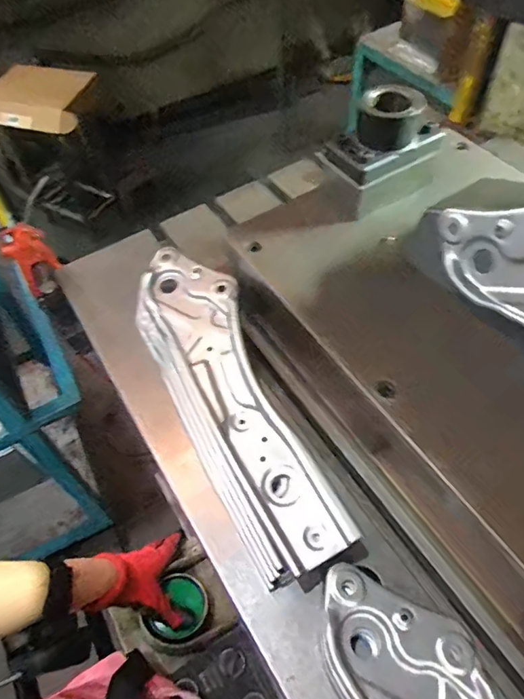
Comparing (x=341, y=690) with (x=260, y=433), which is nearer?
(x=341, y=690)

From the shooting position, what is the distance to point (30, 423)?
968mm

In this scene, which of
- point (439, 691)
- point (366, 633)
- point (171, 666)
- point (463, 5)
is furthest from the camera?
point (463, 5)

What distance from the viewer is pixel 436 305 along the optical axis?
62.7cm

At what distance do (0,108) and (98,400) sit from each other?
1.21 meters

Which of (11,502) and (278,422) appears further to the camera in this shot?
(11,502)

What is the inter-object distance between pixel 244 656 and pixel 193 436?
0.874 feet

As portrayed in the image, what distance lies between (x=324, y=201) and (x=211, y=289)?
0.601ft

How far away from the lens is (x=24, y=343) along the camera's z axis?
5.370 feet

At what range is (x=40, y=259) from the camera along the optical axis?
81.1 cm

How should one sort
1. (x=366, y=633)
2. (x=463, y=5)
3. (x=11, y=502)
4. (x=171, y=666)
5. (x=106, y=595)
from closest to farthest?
(x=366, y=633)
(x=106, y=595)
(x=171, y=666)
(x=463, y=5)
(x=11, y=502)

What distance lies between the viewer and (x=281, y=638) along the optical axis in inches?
19.65

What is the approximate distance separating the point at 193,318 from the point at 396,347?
26.1 cm

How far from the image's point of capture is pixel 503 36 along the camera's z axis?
0.86 meters

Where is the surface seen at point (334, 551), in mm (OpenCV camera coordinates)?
(69, 191, 483)

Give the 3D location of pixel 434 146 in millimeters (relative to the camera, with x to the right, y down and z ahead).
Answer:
(217, -257, 635)

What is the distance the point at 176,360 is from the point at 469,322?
0.36 meters

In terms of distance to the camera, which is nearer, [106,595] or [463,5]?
[106,595]

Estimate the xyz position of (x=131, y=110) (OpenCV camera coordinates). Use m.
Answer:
(-0.647, -1.182, 2.445)

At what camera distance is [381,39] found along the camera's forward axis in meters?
1.33

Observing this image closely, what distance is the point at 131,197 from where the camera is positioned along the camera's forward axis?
2681 millimetres

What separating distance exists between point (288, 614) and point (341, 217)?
0.45 meters

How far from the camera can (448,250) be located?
53.7 cm
